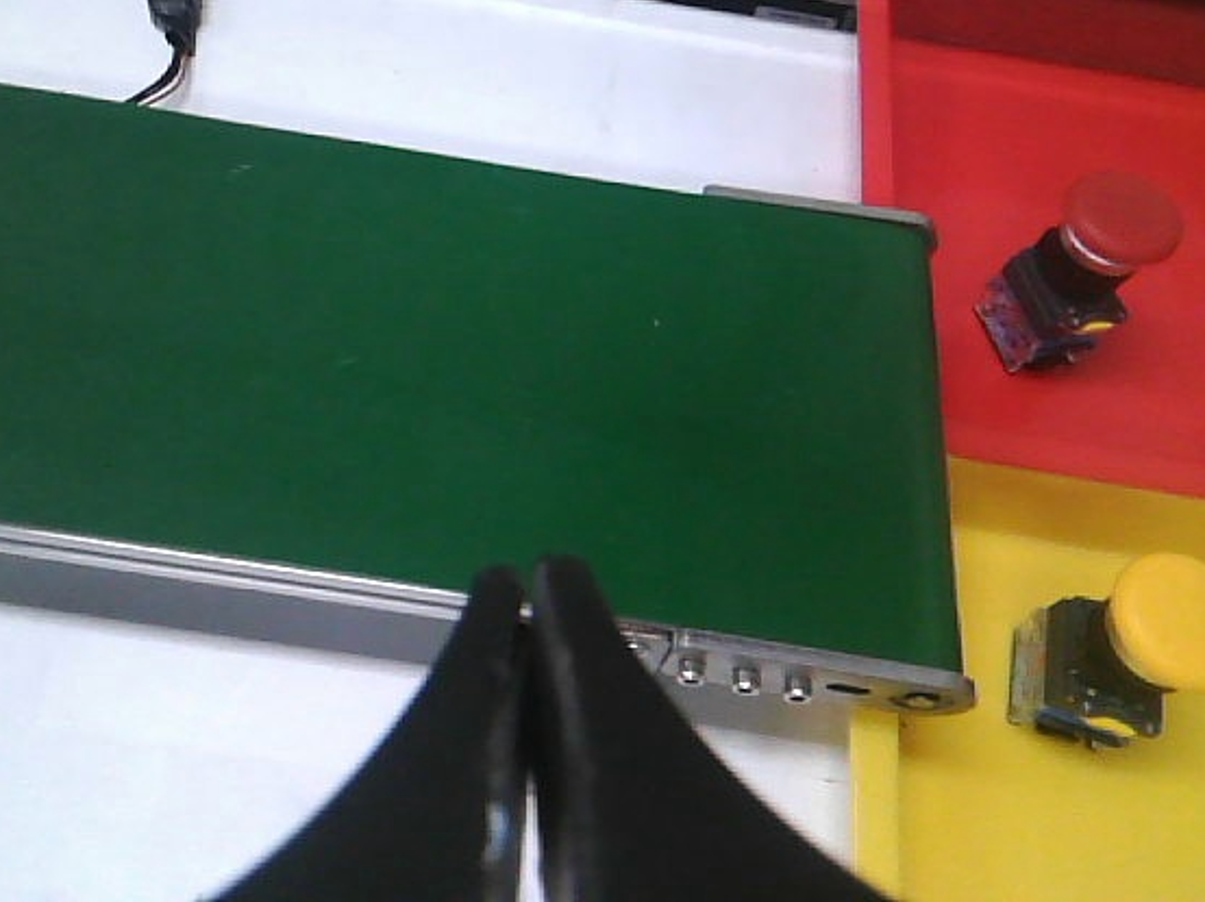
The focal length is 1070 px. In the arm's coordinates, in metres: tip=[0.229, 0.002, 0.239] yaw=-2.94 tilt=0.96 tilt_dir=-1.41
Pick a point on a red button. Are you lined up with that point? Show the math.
Red button: pixel (1121, 216)
Going straight down, the gripper lands at: (515, 885)
Gap right in the image ≈ 0.201 m
Gap up in the image ≈ 0.199 m
Image right, in the arm's axes = (cos(yaw), sin(yaw)) = (cos(-2.94), sin(-2.94)) = (-0.980, -0.200)
Image up, in the arm's axes = (-sin(yaw), cos(yaw)) = (0.200, -0.980)
Move = gap right × image right + gap up × image up = 0.201 × (-0.980, -0.200) + 0.199 × (0.200, -0.980) = (-0.157, -0.235) m
New position = tip + move = (0.229, 0.002) + (-0.157, -0.235) = (0.072, -0.233) m
Length of the move = √((-0.157)² + (-0.235)²) = 0.283 m
Lined up (within 0.02 m)? 0.283 ≥ 0.02, so no
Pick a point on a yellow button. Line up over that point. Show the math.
Yellow button: pixel (1169, 607)
Going straight down, the gripper lands at: (515, 885)
Gap right in the image ≈ 0.174 m
Gap up in the image ≈ 0.066 m
Image right, in the arm's axes = (cos(yaw), sin(yaw)) = (cos(-2.94), sin(-2.94)) = (-0.980, -0.200)
Image up, in the arm's axes = (-sin(yaw), cos(yaw)) = (0.200, -0.980)
Move = gap right × image right + gap up × image up = 0.174 × (-0.980, -0.200) + 0.066 × (0.200, -0.980) = (-0.157, -0.099) m
New position = tip + move = (0.229, 0.002) + (-0.157, -0.099) = (0.072, -0.097) m
Length of the move = √((-0.157)² + (-0.099)²) = 0.186 m
Lined up to begin with (within 0.02 m)? 0.186 ≥ 0.02, so no
